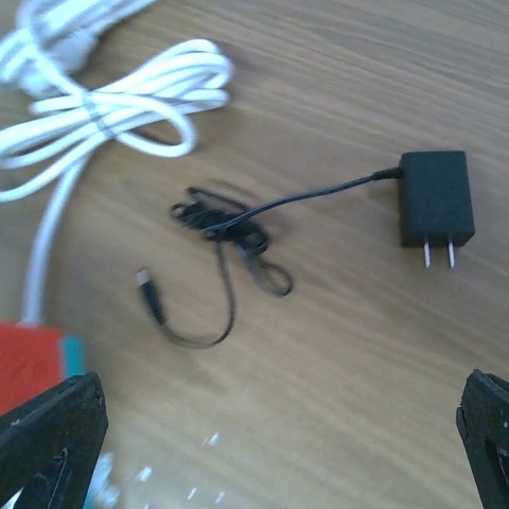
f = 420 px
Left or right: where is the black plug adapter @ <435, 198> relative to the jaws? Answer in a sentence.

Aligning the TCP with the black plug adapter @ <435, 198> requires a shift to the right.

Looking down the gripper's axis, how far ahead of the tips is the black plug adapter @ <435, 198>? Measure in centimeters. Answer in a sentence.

Along the gripper's pointing direction, the black plug adapter @ <435, 198> lies ahead of the fingertips by 13.9 centimeters.

